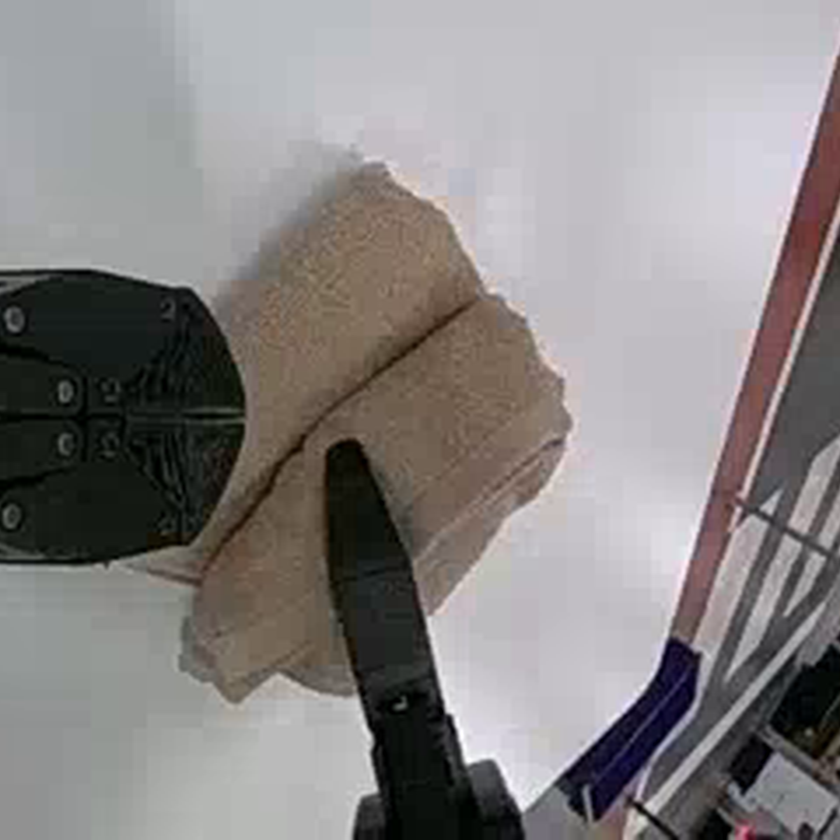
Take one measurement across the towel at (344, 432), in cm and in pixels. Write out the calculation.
True size ~ 16.6 cm
Endpoints: (192, 599), (481, 284)
Size in pixels = sqrt((481 - 192)**2 + (599 - 284)**2) = 427 px
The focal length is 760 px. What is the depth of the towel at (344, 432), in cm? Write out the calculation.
Depth = focal length * true size / size in pixels = 760 * 16.6 / 427 = 29.5 cm
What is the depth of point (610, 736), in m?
2.162
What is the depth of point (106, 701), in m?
0.304
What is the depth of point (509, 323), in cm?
29.6
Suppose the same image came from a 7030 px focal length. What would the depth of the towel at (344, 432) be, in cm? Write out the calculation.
Depth = focal length * true size / size in pixels = 7030 * 16.6 / 427 = 273.3 cm
